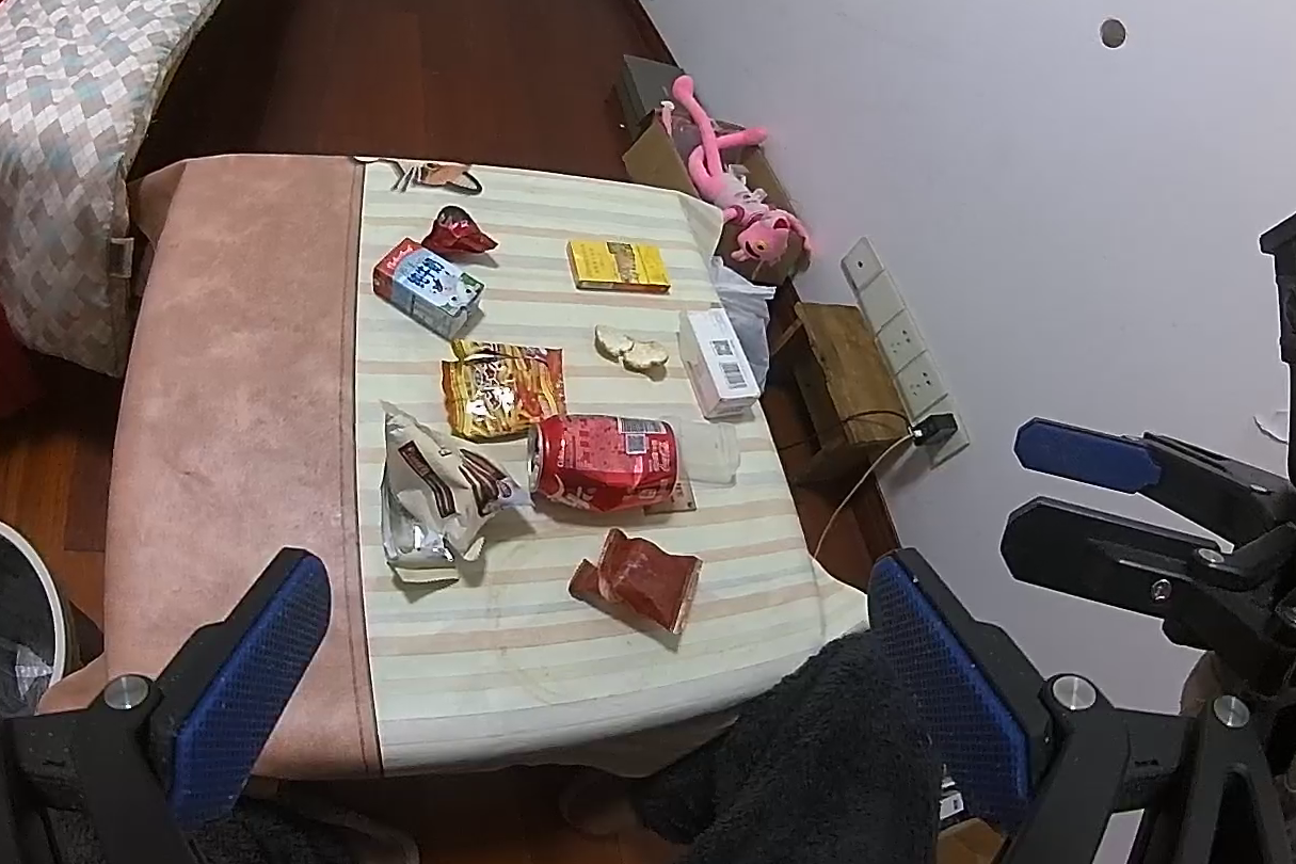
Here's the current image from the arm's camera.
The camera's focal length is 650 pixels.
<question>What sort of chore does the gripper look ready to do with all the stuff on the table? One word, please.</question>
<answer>Tidying</answer>
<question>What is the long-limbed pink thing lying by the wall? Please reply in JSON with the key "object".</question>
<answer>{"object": "plush toy"}</answer>
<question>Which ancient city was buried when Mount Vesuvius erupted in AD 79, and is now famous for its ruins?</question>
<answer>Pompeii</answer>
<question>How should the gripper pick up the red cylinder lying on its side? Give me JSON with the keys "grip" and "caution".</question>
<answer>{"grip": "close the jaws gently around the middle of its body", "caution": "the thin metal can dent easily, and it may roll or drip"}</answer>
<question>How wide does the hand have to open to take the dented red can located at [603, 463], in millimeters? Digits only.</question>
<answer>71</answer>
